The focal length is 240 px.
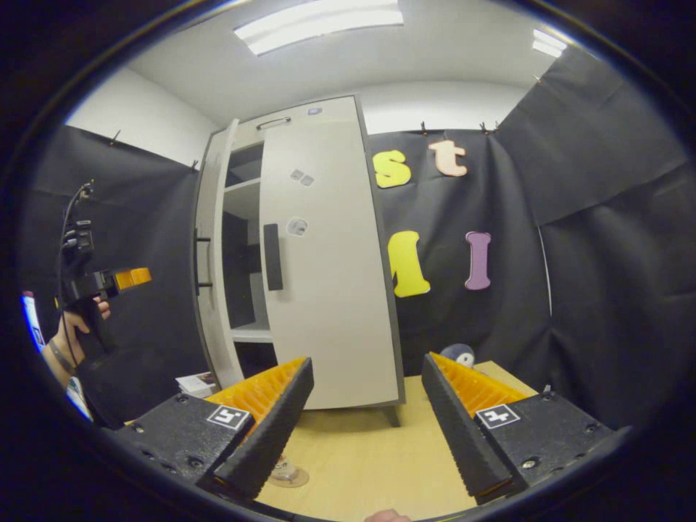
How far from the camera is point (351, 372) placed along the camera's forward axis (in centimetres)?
44.9

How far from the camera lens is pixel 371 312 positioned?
460mm

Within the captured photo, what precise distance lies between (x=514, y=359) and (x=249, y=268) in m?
1.36

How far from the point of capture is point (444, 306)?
97.9 cm

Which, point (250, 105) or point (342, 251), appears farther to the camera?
point (250, 105)

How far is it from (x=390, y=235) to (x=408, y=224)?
101mm

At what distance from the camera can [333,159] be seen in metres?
0.52

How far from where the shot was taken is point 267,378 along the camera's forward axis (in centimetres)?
11.4

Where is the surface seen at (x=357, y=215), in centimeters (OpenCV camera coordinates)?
(1.9, -11.0, 48.9)

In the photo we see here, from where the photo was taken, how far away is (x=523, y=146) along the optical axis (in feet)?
2.43

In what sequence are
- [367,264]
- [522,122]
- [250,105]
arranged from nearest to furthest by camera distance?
[367,264] < [522,122] < [250,105]

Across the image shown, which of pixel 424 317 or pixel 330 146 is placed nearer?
pixel 330 146

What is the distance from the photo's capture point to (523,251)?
2.861ft

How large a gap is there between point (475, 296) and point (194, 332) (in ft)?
4.65

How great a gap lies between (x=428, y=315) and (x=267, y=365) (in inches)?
28.72

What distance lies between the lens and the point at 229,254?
0.72 meters

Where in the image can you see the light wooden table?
(362, 457)

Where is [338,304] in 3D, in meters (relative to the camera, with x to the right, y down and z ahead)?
(-0.021, 0.100, 0.468)
